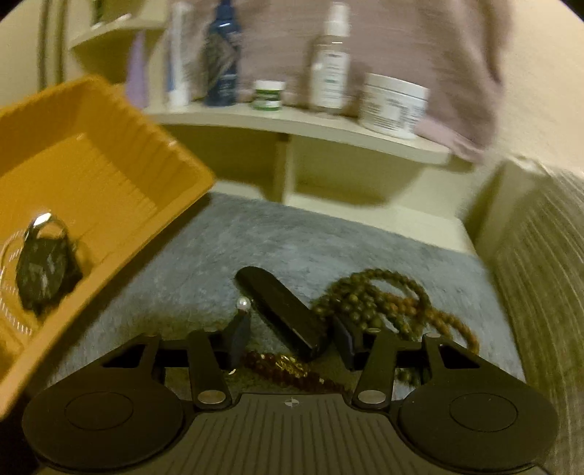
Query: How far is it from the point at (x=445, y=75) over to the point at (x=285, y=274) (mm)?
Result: ~278 millimetres
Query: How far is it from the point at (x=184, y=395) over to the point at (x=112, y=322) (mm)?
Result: ~77 millimetres
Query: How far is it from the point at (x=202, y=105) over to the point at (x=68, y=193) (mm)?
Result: ~186 millimetres
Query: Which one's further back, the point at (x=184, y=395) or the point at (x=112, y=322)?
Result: That's the point at (x=112, y=322).
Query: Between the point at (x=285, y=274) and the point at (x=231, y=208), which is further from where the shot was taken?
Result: The point at (x=231, y=208) is the farther one.
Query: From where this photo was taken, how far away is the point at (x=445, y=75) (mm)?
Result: Maybe 221 millimetres.
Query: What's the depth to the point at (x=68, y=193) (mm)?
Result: I'd estimate 193 millimetres.
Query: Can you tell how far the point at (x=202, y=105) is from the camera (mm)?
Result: Roughly 284 millimetres from the viewpoint.
